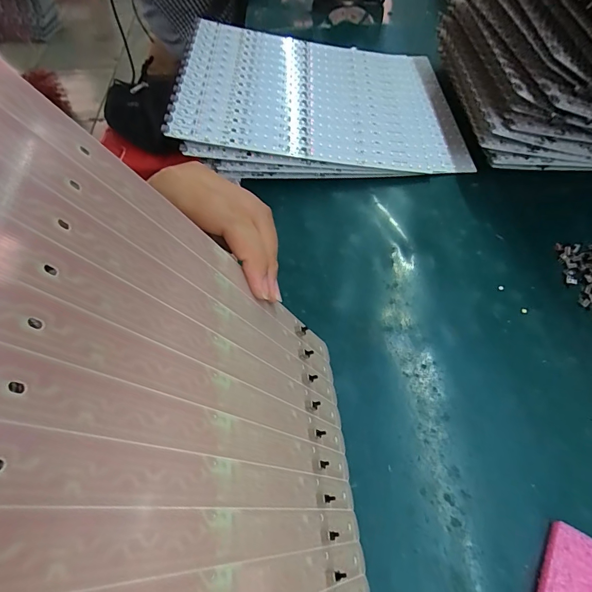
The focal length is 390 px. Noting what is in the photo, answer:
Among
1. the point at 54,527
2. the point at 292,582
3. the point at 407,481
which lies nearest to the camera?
the point at 54,527

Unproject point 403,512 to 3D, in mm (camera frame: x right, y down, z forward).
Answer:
(72, 144, 259)

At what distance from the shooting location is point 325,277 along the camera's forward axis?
1.184ft

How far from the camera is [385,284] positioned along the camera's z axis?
35.5 centimetres

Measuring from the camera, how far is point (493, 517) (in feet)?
0.85

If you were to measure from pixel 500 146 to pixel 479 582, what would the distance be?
386 millimetres

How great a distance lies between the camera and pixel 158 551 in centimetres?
11.2

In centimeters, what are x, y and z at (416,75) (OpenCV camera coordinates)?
(16.7, -30.5, 53.9)

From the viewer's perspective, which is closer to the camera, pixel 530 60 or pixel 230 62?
pixel 530 60

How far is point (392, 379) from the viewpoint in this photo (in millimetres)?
309

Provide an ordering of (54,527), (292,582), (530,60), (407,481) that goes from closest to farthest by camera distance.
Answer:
(54,527)
(292,582)
(407,481)
(530,60)

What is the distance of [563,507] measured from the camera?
26.1 cm

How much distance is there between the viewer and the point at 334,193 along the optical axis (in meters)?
0.42

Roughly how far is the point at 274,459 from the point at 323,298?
0.605 ft

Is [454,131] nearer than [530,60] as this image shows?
No

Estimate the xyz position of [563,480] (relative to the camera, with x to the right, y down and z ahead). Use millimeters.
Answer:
(186, 128, 271)

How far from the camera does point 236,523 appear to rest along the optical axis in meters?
0.14

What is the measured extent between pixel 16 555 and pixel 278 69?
529mm

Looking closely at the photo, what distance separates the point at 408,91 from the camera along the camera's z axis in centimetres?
50.7

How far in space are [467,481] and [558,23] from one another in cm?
44.6

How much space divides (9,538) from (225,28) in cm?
59.3

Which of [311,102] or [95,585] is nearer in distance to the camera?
[95,585]
